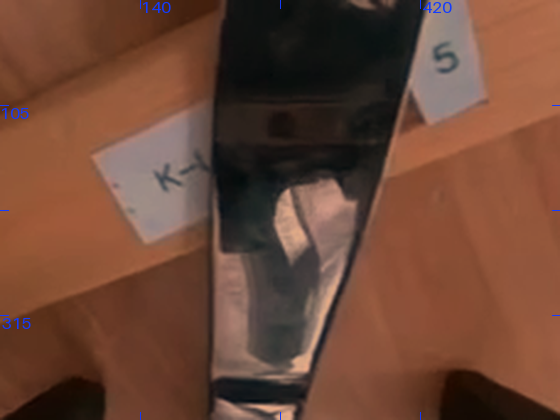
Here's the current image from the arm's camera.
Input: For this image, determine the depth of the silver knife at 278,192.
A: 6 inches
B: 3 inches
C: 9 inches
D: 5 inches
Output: B
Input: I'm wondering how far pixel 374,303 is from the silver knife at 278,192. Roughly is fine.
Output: 1 inch
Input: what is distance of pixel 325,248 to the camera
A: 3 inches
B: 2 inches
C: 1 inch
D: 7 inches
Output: A
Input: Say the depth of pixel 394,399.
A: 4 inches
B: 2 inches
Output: A
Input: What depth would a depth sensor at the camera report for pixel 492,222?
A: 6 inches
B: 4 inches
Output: B
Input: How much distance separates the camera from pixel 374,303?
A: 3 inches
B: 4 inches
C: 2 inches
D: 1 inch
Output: B
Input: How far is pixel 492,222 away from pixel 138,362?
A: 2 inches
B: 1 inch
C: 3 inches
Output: A
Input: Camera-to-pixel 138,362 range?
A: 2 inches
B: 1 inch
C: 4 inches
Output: C
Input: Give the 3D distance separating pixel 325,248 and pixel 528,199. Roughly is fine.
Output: 1 inch
